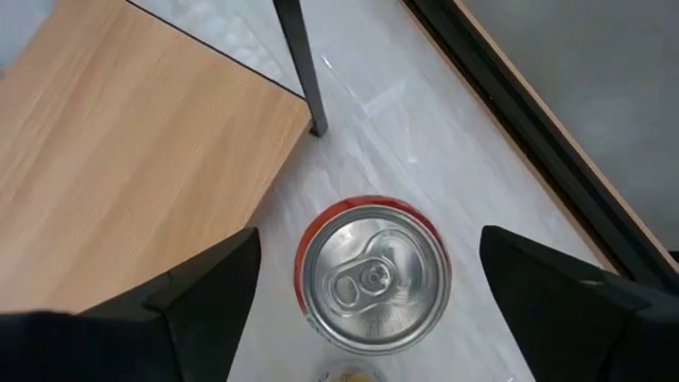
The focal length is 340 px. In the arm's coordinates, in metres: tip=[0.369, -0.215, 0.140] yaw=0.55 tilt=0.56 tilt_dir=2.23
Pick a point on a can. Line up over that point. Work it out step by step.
Can: pixel (373, 272)
Where the gripper would land: (371, 251)
Gap right in the image ≈ 0.001 m
Gap up in the image ≈ -0.008 m
Image right, in the arm's axes = (cos(yaw), sin(yaw)) = (cos(0.55), sin(0.55)) = (0.853, 0.523)
Image up, in the arm's axes = (-sin(yaw), cos(yaw)) = (-0.523, 0.853)
Move = gap right · image right + gap up · image up = 0.001 · (0.853, 0.523) + (-0.008) · (-0.523, 0.853) = (0.005, -0.006) m
Goal = tip + move = (0.369, -0.215) + (0.005, -0.006) = (0.374, -0.221) m
Length of the move = √(0.005² + (-0.006)²) = 0.008 m
Lined up to begin with (within 0.02 m)? 0.008 < 0.02, so yes
